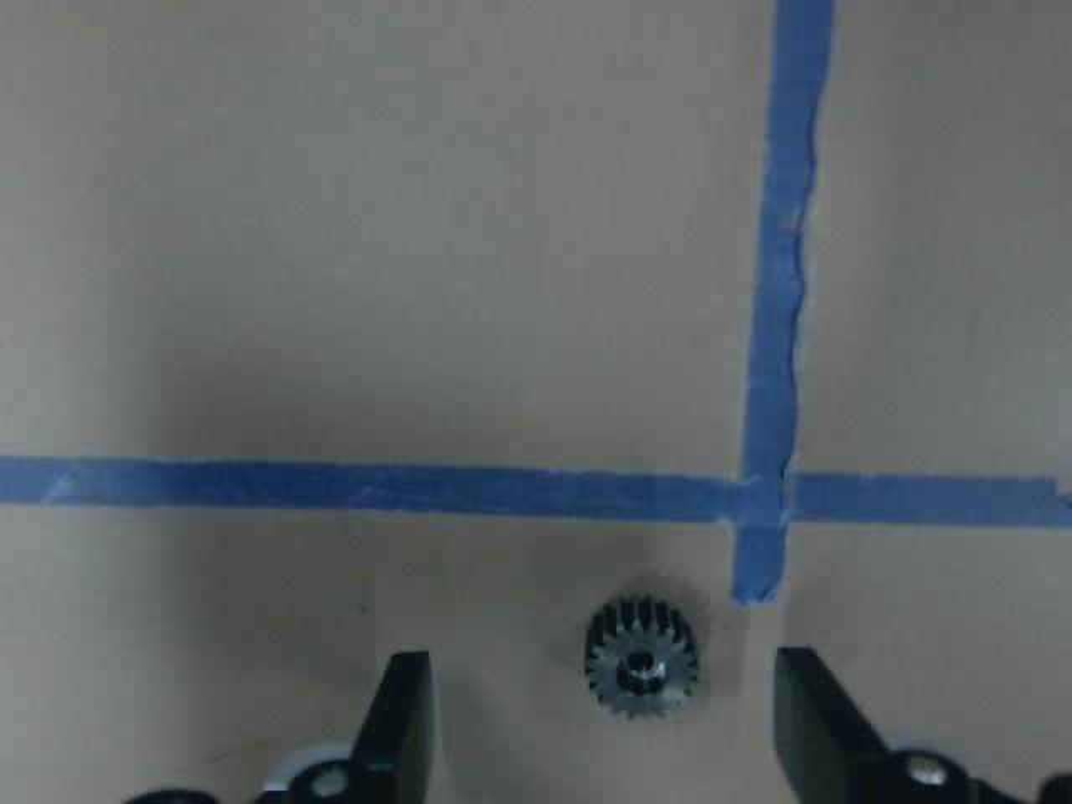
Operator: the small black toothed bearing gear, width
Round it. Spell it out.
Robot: two centimetres
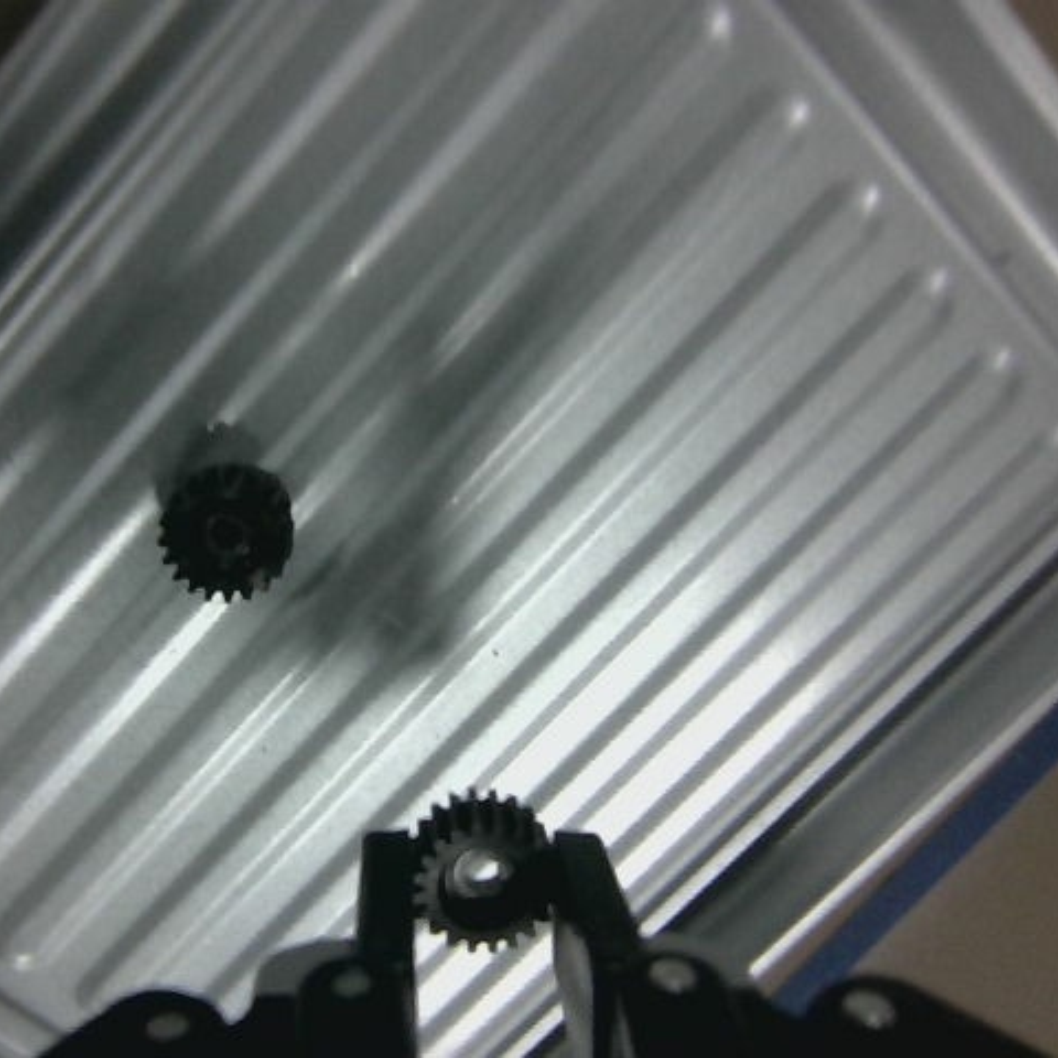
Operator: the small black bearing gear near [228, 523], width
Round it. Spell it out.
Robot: two centimetres
